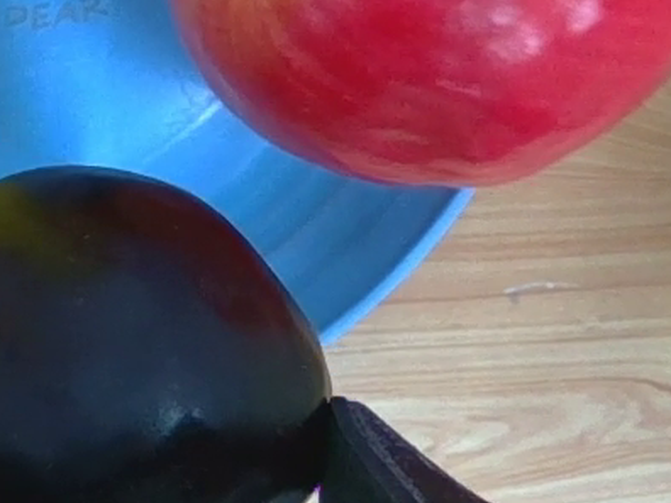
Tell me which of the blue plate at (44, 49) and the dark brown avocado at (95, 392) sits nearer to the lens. dark brown avocado
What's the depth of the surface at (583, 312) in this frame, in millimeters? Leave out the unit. 276
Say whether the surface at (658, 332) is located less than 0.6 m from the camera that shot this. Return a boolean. True
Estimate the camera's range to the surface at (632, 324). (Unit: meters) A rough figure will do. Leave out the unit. 0.28
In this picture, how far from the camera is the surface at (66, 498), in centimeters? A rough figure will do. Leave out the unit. 12
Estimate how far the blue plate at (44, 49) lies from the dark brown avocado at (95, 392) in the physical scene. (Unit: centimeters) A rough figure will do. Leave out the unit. 10
